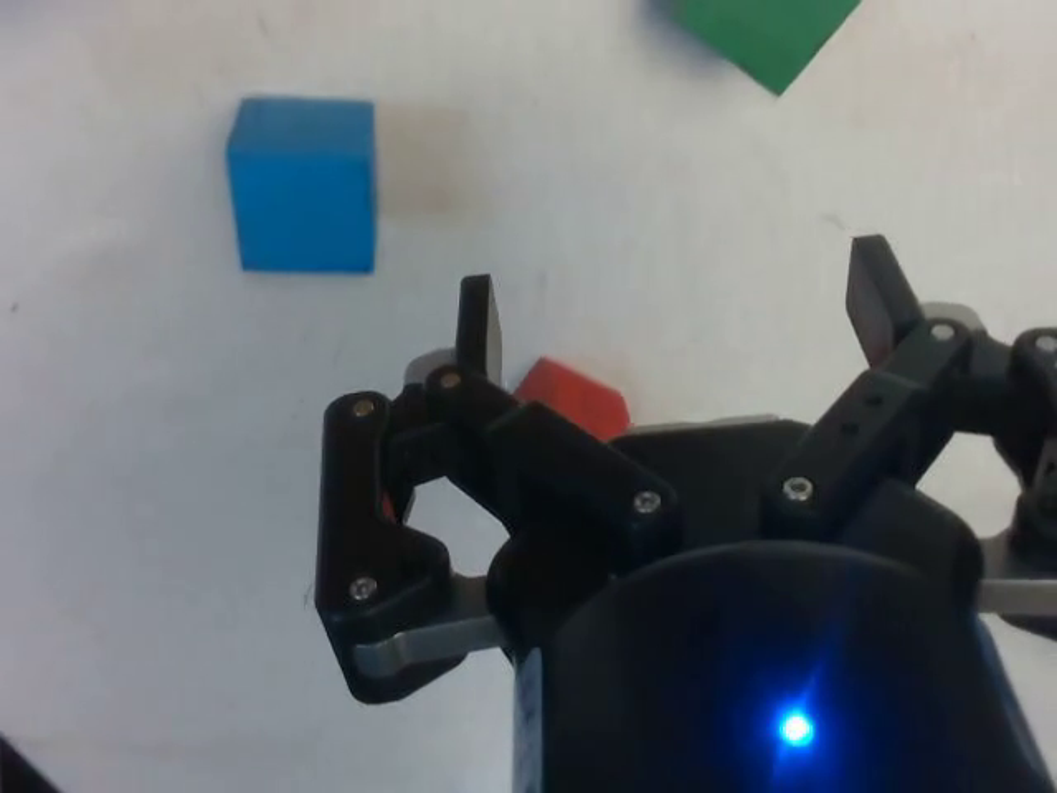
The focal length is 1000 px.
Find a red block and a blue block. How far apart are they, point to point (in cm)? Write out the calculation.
Red block: at (578, 397), depth ~ 47.6 cm
Blue block: at (299, 152), depth ~ 35.3 cm
Gap across the image ~ 13.3 cm
Depth gap = 47.6 - 35.3 = 12.3 cm
Total distance = sqrt(gap across the image**2 + depth gap**2) = sqrt(13.3**2 + 12.3**2) = 18.1 cm
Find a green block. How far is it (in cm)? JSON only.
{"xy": [772, 37], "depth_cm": 33.6}
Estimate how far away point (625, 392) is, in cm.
50.2
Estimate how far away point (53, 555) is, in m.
0.53
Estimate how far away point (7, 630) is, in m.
0.57
